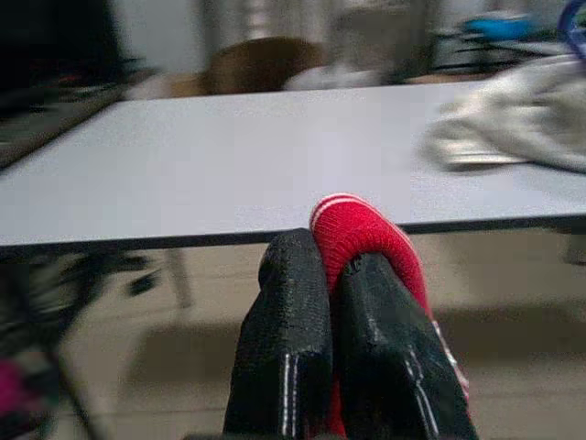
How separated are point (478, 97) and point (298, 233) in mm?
517

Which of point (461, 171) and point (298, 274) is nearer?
point (298, 274)

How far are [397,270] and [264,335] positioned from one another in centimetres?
3.3

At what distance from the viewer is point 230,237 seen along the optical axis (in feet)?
1.230

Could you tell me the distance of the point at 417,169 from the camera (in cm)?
48.6

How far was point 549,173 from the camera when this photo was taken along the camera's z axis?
460 mm

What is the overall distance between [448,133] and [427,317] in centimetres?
47.6

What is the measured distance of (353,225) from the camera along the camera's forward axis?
79 mm

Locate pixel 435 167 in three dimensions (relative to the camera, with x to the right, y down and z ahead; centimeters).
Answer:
(18.2, -6.9, 48.6)

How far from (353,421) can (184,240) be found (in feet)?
1.115

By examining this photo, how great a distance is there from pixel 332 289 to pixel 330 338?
0.015 m

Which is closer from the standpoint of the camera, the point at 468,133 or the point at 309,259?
the point at 309,259

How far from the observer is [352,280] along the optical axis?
69 millimetres

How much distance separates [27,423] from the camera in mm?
862

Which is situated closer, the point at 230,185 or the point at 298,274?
the point at 298,274

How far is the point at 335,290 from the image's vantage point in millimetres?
74

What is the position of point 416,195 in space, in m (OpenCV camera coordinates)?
(0.136, -0.028, 0.423)

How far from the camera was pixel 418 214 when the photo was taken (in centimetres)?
38.6

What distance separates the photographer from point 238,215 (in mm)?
409

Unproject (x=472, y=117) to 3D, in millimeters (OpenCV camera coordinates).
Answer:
(232, -135, 490)

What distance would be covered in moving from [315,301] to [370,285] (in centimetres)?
1.1
